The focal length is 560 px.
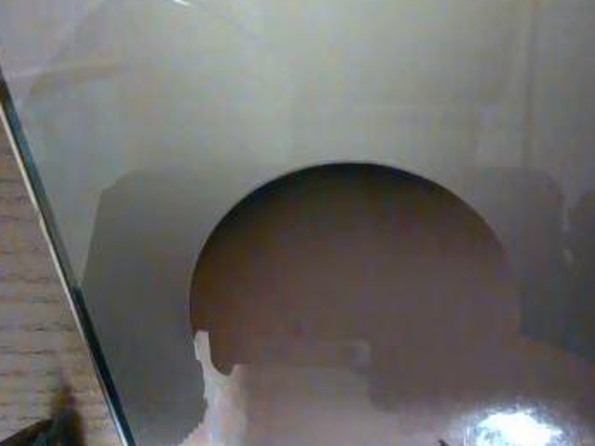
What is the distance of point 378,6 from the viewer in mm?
65

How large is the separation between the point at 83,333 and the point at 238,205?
1.36 inches

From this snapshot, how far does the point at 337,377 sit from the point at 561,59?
5.4 centimetres

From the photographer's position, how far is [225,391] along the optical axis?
88 millimetres

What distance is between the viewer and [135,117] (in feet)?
0.242

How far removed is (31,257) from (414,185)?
59 millimetres

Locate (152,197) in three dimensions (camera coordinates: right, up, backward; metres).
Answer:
(-0.019, 0.003, -0.077)

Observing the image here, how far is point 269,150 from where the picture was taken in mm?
73

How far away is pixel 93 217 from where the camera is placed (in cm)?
8.0

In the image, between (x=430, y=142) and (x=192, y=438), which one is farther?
(x=192, y=438)

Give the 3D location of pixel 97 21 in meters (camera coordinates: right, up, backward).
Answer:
(-0.023, 0.024, -0.071)

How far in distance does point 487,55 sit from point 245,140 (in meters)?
0.031

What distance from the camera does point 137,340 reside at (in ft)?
0.283

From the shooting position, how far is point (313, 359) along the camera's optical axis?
0.272 feet

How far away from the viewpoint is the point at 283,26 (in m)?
0.067

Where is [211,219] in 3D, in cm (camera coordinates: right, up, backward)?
(-1.1, 0.0, -7.7)

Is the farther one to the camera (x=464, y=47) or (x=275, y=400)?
(x=275, y=400)

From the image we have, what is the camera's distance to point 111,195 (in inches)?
3.07

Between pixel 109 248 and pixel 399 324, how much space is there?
1.65 inches
